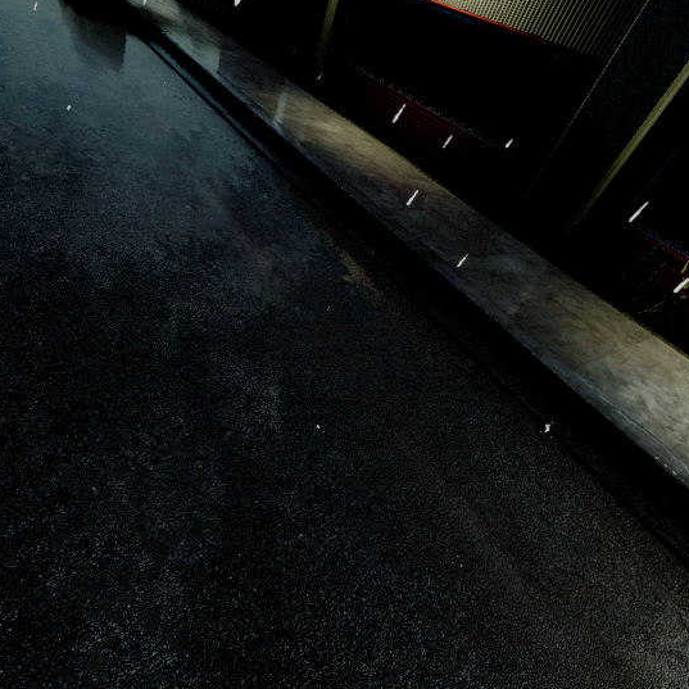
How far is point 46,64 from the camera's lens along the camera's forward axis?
21.2ft

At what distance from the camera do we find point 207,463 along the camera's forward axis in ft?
7.52

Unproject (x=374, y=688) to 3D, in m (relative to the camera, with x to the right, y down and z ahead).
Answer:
(0.13, 1.52, 1.75)

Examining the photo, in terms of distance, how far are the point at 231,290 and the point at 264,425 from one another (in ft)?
4.89

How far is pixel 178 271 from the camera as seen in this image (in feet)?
11.8

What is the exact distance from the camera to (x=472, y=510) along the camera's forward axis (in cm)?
269

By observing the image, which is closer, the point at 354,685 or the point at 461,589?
the point at 354,685

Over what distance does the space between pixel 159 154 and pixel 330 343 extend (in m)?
3.75

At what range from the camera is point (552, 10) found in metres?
6.68

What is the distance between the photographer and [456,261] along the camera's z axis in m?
5.26

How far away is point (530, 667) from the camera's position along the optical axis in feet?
6.71

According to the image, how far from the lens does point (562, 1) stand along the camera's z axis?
656cm

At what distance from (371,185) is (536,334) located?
3.51 m

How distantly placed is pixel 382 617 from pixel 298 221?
14.5ft

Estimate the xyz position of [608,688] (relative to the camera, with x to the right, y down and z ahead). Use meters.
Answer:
(1.38, 1.80, 2.10)

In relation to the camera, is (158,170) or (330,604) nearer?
(330,604)

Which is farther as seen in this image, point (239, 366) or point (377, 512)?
point (239, 366)

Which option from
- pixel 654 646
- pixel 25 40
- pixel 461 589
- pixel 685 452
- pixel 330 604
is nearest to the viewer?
pixel 330 604

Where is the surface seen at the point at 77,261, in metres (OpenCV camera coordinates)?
(-2.11, -0.65, 3.23)

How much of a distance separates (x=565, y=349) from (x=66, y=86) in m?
7.58

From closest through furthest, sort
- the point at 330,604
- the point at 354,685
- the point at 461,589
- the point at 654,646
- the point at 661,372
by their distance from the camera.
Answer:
the point at 354,685 → the point at 330,604 → the point at 461,589 → the point at 654,646 → the point at 661,372

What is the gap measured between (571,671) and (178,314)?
3313 mm

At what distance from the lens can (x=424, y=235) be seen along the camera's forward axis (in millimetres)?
5579
